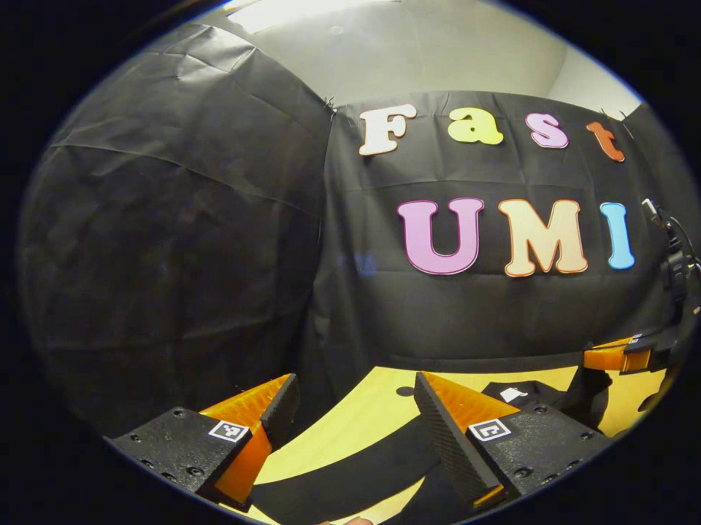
Can you tell me which is farther away, the spot at pixel column 484, row 297 or the spot at pixel column 328, row 230?
a) the spot at pixel column 484, row 297
b) the spot at pixel column 328, row 230
-> b
Can you tell me which is farther away, the spot at pixel column 201, row 256 or the spot at pixel column 236, row 284?
a) the spot at pixel column 236, row 284
b) the spot at pixel column 201, row 256
-> a
Can you tell me which is farther away, the spot at pixel column 420, row 161 or the spot at pixel column 493, row 222?
a) the spot at pixel column 493, row 222
b) the spot at pixel column 420, row 161
-> b
How far from the spot at pixel column 236, row 249 is the spot at pixel column 420, row 161?
a) 40.3 cm
b) 73.4 cm
-> b
Quick one: depth of the spot at pixel column 236, row 249?
a) 11.2 cm
b) 109.7 cm
c) 24.0 cm
d) 51.3 cm
-> d
Estimate the distance that separates the spot at pixel column 493, row 222 and the spot at pixel column 236, row 284.
a) 79.2 cm
b) 147.2 cm
-> a
Let me check the distance from the spot at pixel column 201, row 256 to the spot at pixel column 328, row 230.
a) 26.8 cm
b) 40.0 cm
c) 18.0 cm
d) 59.7 cm
-> d
